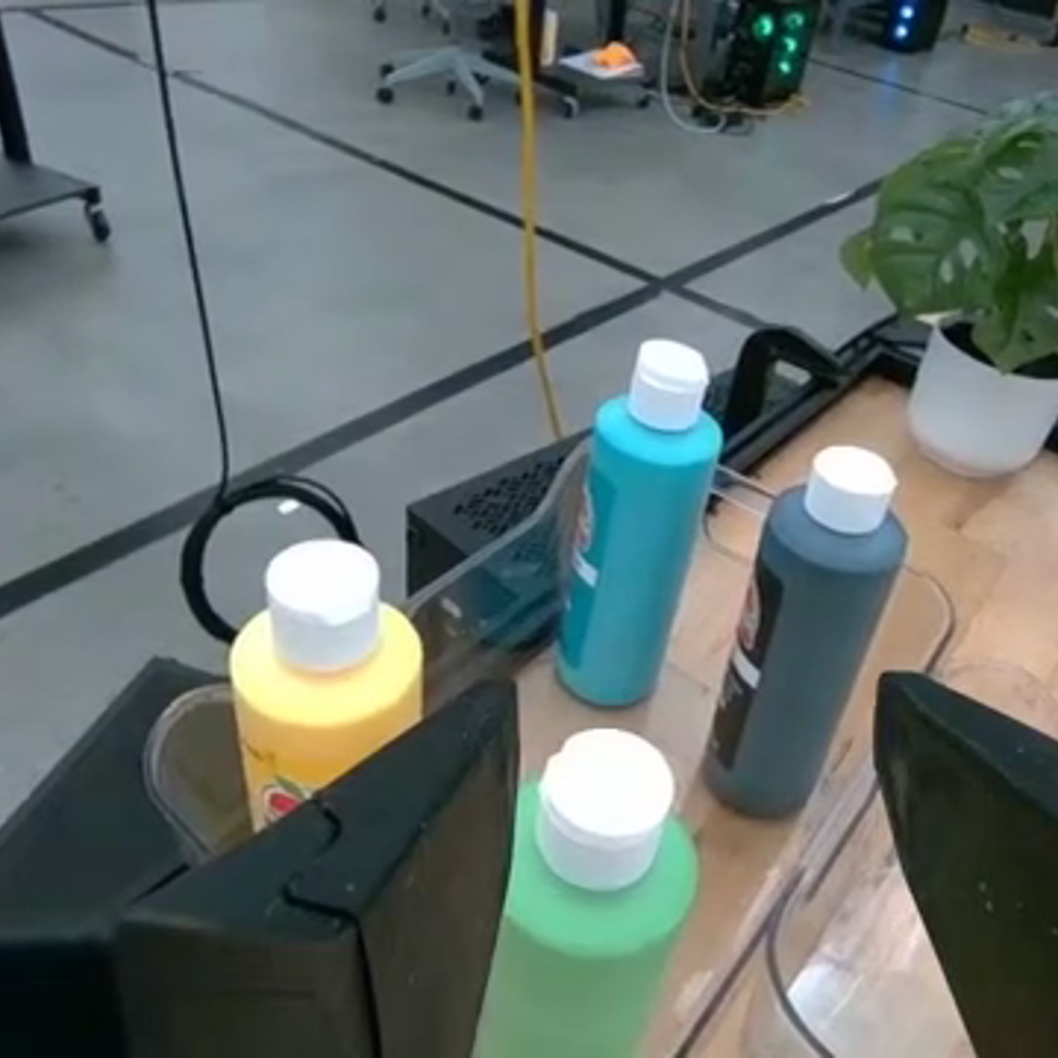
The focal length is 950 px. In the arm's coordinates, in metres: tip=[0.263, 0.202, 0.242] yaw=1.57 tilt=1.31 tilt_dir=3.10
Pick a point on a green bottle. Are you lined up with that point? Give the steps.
Green bottle: pixel (603, 877)
Where the gripper would land, going straight down: below the picture
Gap right in the picture ≈ 0.003 m
Gap up in the picture ≈ 0.044 m
Picture right, in the arm's axes = (cos(yaw), sin(yaw)) = (cos(1.57), sin(1.57)) = (0.001, 1.000)
Picture up, in the arm's axes = (-sin(yaw), cos(yaw)) = (-1.000, 0.001)
Move = gap right × picture right + gap up × picture up = 0.003 × (0.001, 1.000) + 0.044 × (-1.000, 0.001) = (-0.044, 0.003) m
Target = tip + move = (0.263, 0.202) + (-0.044, 0.003) = (0.219, 0.205) m
Distance to move = √((-0.044)² + 0.003²) = 0.044 m
Lined up (within 0.02 m)? 0.044 ≥ 0.02, so no
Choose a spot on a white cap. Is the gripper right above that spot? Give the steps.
White cap: pixel (609, 774)
Where the gripper would land, going straight down: below the picture
Gap right in the picture ≈ 0.002 m
Gap up in the picture ≈ 0.056 m
Picture right, in the arm's axes = (cos(yaw), sin(yaw)) = (cos(1.57), sin(1.57)) = (0.001, 1.000)
Picture up, in the arm's axes = (-sin(yaw), cos(yaw)) = (-1.000, 0.001)
Move = gap right × picture right + gap up × picture up = 0.002 × (0.001, 1.000) + 0.056 × (-1.000, 0.001) = (-0.056, 0.002) m
Target = tip + move = (0.263, 0.202) + (-0.056, 0.002) = (0.207, 0.204) m
Distance to move = √((-0.056)² + 0.002²) = 0.056 m
Lined up (within 0.02 m)? 0.056 ≥ 0.02, so no
